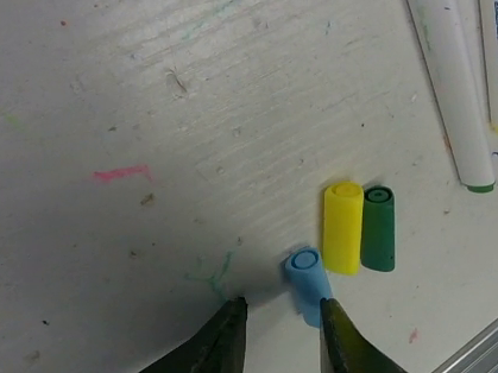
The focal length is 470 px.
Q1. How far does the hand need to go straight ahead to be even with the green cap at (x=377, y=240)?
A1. Approximately 0.9 in.

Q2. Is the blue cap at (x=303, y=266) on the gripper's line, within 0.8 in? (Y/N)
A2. Y.

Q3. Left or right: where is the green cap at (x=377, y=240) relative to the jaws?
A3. Right.

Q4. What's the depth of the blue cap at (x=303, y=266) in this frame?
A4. Approximately 5.8 in.

